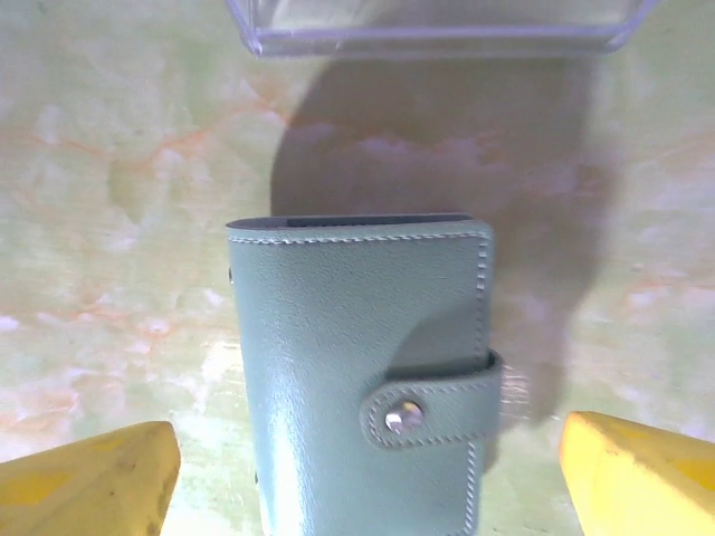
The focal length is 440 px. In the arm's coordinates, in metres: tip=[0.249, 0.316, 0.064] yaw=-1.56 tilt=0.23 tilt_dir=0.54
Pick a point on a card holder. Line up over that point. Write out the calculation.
Card holder: at (369, 391)
Where the gripper would land: (378, 383)
Gap right in the picture: about -0.003 m
Gap up in the picture: about -0.003 m
Picture right, in the arm's axes = (cos(yaw), sin(yaw)) = (cos(-1.56), sin(-1.56)) = (0.011, -1.000)
Picture up, in the arm's axes = (-sin(yaw), cos(yaw)) = (1.000, 0.011)
Move = gap right * picture right + gap up * picture up = -0.003 * (0.011, -1.000) + (-0.003) * (1.000, 0.011) = (-0.003, 0.003) m
Goal = tip + move = (0.249, 0.316) + (-0.003, 0.003) = (0.246, 0.319) m
Length of the move = sqrt((-0.003)^2 + 0.003^2) = 0.004 m
Lined up to begin with (within 0.02 m)? 0.004 < 0.02, so yes
